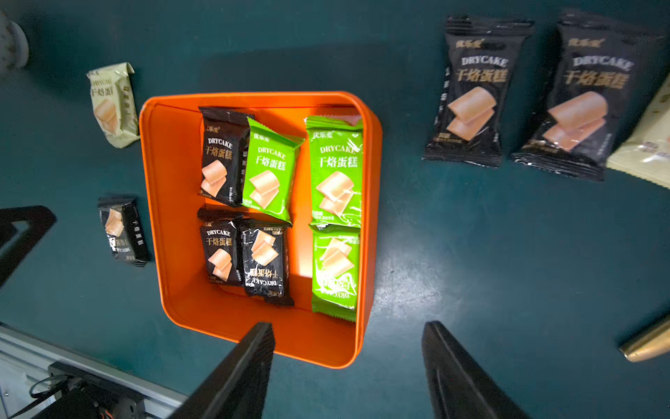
Does the black cookie packet at (117, 210) have a width smaller than 0.76 inches? Answer yes or no.
Answer:
No
With respect to the black cookie packet at (117, 210), what is the relative position of the orange storage box at (315, 338) along the camera's left/right, up/down and forward/back axes? Measure in inches. Count right and up and forward as positive.
Answer:
9.5, -4.1, -2.8
The green cookie packet at (273, 150) doesn't move. Which way, right or left, does the black cookie packet at (117, 210) need to travel in the image to reach it?
Answer:
right
On screen, must the orange storage box at (315, 338) move down or up to reach the green cookie packet at (273, 150)?
Answer:
up
